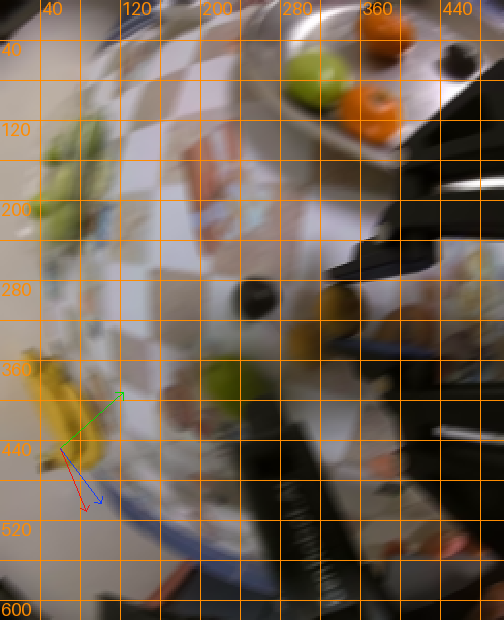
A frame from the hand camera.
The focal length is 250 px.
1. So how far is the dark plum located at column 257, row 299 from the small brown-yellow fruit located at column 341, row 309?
Estimated: 5.2 centimeters.
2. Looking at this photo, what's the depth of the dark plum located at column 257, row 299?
About 14.7 centimeters from the camera.
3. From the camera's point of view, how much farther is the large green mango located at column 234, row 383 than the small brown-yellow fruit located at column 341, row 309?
That's about 4.0 centimeters.
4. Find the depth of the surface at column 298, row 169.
The surface at column 298, row 169 sits about 13.7 centimeters away.
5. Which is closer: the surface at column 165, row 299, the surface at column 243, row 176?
That would be the surface at column 243, row 176.
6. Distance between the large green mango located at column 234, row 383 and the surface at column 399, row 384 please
Approximately 10.7 centimeters.
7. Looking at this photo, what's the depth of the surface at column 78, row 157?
The surface at column 78, row 157 sits about 17.7 centimeters away.
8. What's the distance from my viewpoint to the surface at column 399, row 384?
Looks like 6.4 centimeters.
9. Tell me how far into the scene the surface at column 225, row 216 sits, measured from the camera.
Approximately 16.2 centimeters.
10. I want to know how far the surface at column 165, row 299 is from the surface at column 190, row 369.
My estimate is 6.1 centimeters.
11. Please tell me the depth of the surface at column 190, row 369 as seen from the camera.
Estimated at 20.2 centimeters.
